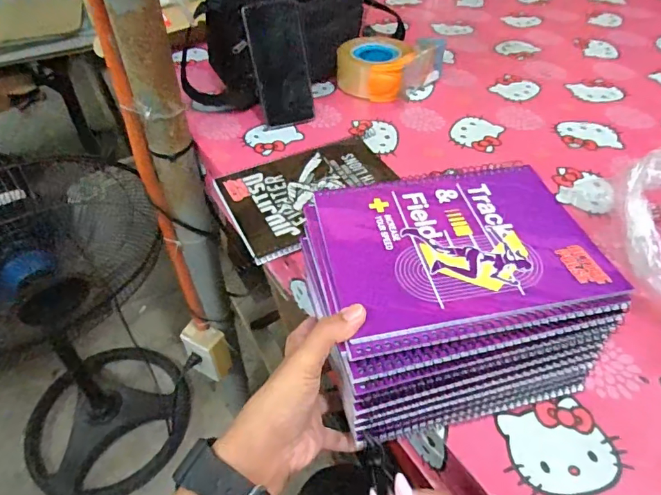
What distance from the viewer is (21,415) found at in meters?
1.20

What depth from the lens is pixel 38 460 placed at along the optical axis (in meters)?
1.16

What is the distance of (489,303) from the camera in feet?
1.02

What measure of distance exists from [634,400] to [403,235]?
23.7cm

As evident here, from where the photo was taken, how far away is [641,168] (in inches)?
16.62

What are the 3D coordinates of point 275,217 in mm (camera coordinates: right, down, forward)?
(-63, -34, 523)

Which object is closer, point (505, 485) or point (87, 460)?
point (505, 485)

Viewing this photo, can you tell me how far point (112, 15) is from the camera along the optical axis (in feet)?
1.63

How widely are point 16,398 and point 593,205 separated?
1413mm

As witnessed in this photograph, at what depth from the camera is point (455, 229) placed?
36.4cm

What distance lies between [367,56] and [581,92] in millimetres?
338

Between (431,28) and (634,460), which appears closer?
(634,460)

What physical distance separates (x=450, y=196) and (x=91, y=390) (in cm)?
116.9

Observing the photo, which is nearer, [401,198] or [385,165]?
[401,198]

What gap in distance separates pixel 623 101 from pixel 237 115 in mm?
597

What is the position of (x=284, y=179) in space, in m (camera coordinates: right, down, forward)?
(-0.057, -0.085, 0.567)

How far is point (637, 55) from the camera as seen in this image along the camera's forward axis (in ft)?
2.73

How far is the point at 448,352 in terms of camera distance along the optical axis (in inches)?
12.08

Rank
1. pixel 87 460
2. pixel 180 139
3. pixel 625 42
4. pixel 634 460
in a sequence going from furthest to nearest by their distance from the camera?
pixel 87 460, pixel 625 42, pixel 180 139, pixel 634 460

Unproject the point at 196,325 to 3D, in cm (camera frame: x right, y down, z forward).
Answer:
(-26.1, 15.1, 89.3)

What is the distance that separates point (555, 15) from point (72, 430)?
1.49m

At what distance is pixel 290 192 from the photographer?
0.55 m

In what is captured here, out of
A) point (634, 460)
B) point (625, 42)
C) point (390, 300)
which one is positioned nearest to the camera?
point (390, 300)
